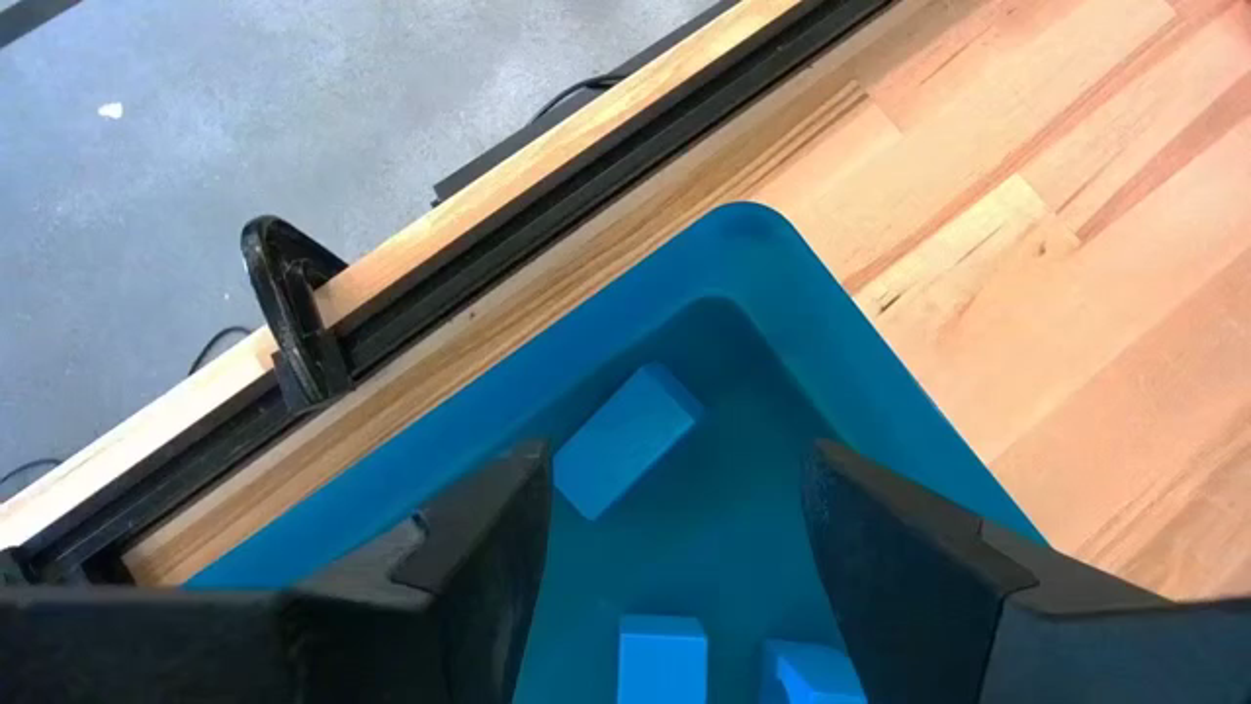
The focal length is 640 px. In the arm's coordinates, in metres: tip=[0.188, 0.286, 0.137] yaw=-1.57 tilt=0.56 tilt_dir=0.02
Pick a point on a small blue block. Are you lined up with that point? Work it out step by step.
Small blue block: at (646, 419)
Spot straight below the gripper: (661, 485)
Error right in the picture: about -0.007 m
Error up in the picture: about 0.025 m
Picture right, in the arm's axes = (cos(yaw), sin(yaw)) = (cos(-1.57), sin(-1.57)) = (0.001, -1.000)
Picture up, in the arm's axes = (-sin(yaw), cos(yaw)) = (1.000, 0.001)
Move = error right * picture right + error up * picture up = -0.007 * (0.001, -1.000) + 0.025 * (1.000, 0.001) = (0.025, 0.007) m
Goal = tip + move = (0.188, 0.286) + (0.025, 0.007) = (0.213, 0.293) m
Distance to move = sqrt(0.025^2 + 0.007^2) = 0.026 m
Lined up (within 0.02 m)? 0.026 >= 0.02, so no
